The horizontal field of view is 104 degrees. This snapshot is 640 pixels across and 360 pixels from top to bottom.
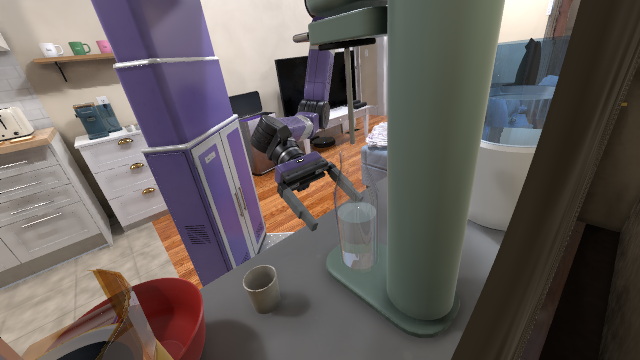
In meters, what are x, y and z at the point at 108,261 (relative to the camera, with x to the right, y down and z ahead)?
(-1.561, 0.601, 1.871)

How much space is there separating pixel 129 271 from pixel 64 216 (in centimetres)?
62.8

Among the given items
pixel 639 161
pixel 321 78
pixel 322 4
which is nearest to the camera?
pixel 322 4

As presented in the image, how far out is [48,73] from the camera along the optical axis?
1.95 metres

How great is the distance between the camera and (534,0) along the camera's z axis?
3.57m

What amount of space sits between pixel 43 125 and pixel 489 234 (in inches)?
117.69

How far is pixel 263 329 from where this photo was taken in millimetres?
404

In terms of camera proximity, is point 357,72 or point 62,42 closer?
point 62,42

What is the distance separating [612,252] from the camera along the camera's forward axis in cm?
143.2

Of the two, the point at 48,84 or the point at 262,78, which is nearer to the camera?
the point at 48,84

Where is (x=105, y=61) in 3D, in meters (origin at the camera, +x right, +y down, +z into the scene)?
(-1.813, -1.002, 2.144)

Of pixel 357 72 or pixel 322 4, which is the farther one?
pixel 357 72

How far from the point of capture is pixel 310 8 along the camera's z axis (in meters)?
0.31

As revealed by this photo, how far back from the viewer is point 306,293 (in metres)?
0.46

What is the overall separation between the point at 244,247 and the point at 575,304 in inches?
62.84

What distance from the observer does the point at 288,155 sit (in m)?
0.55

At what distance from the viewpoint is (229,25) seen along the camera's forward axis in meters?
2.70

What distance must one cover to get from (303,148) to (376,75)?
2203mm

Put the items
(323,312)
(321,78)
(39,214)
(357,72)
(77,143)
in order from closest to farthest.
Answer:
(323,312) → (321,78) → (39,214) → (77,143) → (357,72)

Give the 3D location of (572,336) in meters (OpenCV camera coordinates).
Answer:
(1.066, 0.661, 1.071)

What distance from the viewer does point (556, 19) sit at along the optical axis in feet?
12.68

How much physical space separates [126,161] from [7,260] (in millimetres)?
921

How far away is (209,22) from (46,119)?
5.345 ft
